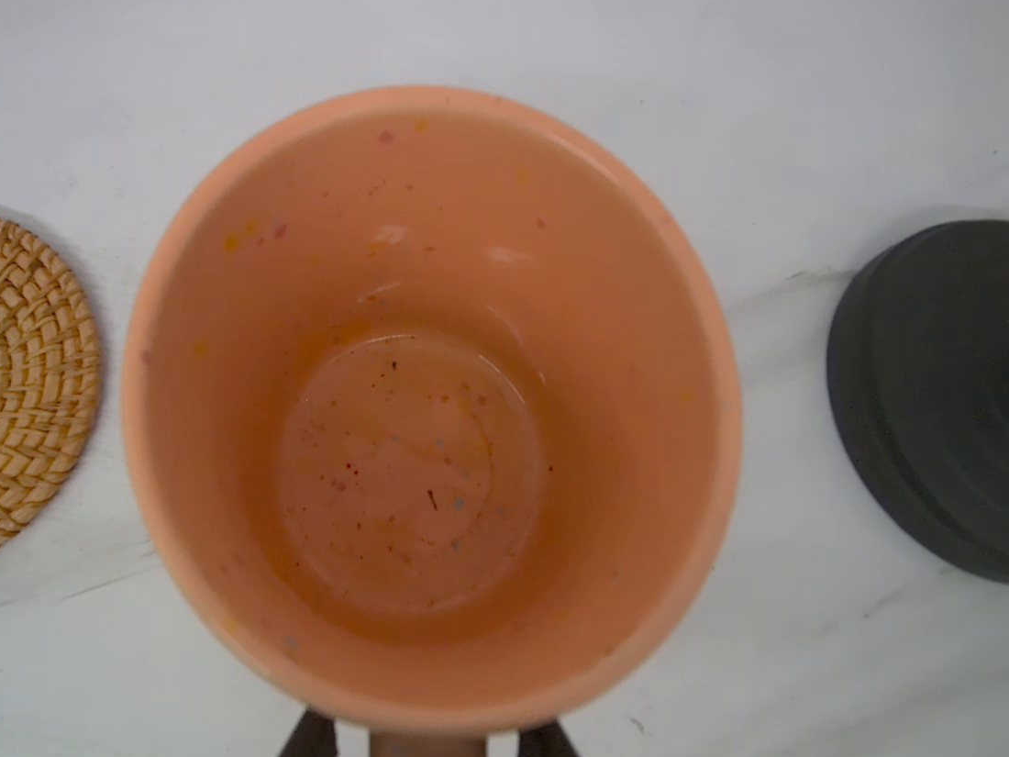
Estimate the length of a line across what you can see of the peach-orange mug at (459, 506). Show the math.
Actual size: about 8.0 cm
Opposite edges: (212, 629), (735, 371)
Size in pixels = sqrt((735 - 212)^2 + (629 - 371)^2) = 583 px
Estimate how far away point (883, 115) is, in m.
0.23
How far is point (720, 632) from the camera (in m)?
0.18
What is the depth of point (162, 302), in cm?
8.7
